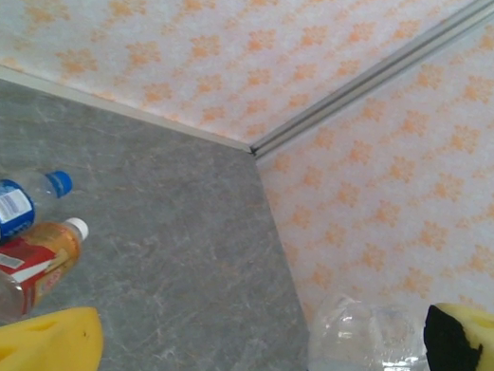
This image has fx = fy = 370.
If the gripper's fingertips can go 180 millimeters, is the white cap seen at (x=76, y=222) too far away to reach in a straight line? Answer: Yes.
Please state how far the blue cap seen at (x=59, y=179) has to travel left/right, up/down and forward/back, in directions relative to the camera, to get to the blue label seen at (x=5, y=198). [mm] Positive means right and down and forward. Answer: [-12, 19, -76]
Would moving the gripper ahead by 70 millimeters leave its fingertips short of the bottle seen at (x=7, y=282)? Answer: Yes.
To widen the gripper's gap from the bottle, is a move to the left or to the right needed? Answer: right
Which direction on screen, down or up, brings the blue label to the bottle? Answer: down
